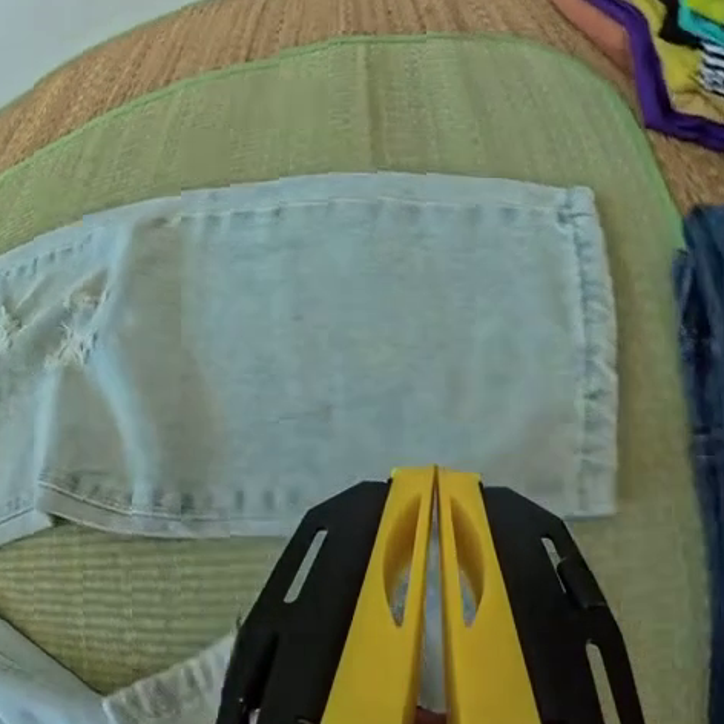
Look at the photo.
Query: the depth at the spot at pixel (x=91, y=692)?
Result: Approximately 173 millimetres
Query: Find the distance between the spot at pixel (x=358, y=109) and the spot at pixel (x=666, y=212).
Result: Approximately 226 millimetres
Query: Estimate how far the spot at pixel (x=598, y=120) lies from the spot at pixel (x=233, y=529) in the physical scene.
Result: Approximately 369 millimetres
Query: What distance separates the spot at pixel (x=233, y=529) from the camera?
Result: Approximately 199 millimetres
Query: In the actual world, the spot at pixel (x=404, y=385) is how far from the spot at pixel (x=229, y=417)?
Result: Approximately 92 millimetres
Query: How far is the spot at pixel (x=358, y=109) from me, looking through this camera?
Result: Approximately 306 millimetres
